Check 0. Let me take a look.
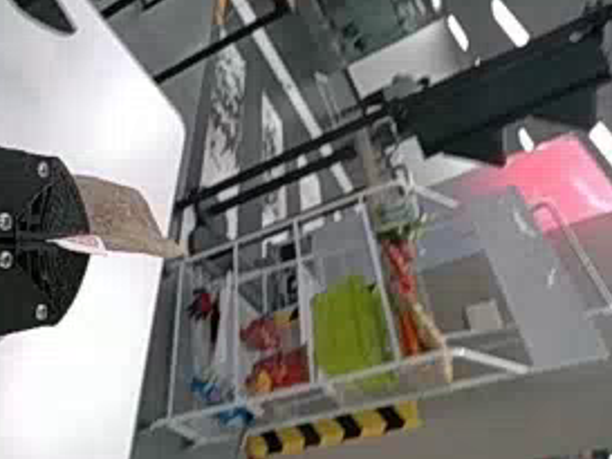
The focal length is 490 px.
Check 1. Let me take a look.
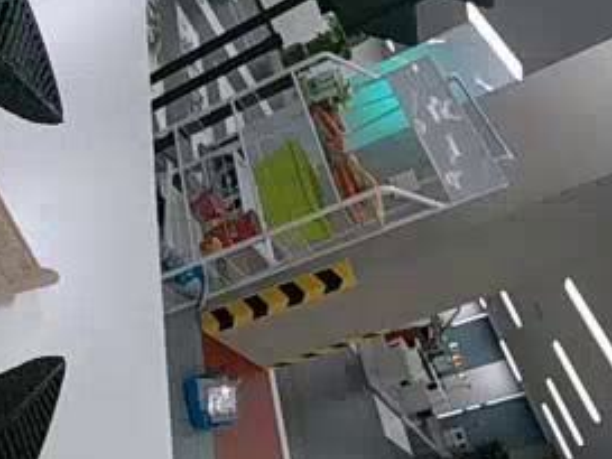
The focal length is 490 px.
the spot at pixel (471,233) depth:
2.2 metres
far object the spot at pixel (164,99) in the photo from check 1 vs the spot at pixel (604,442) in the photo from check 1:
the spot at pixel (604,442) in the photo from check 1
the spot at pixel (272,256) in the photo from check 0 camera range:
2.9 metres
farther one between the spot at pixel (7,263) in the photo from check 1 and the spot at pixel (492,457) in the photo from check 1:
the spot at pixel (492,457) in the photo from check 1
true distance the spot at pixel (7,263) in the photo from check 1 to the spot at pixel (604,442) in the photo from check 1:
9.0 metres
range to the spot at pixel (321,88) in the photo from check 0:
8.1 metres
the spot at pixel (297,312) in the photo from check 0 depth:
2.6 metres
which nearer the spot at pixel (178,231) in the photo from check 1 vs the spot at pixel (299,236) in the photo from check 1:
the spot at pixel (299,236) in the photo from check 1
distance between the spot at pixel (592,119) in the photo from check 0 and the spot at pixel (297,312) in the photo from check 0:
1.6 metres
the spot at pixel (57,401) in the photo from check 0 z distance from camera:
0.4 metres
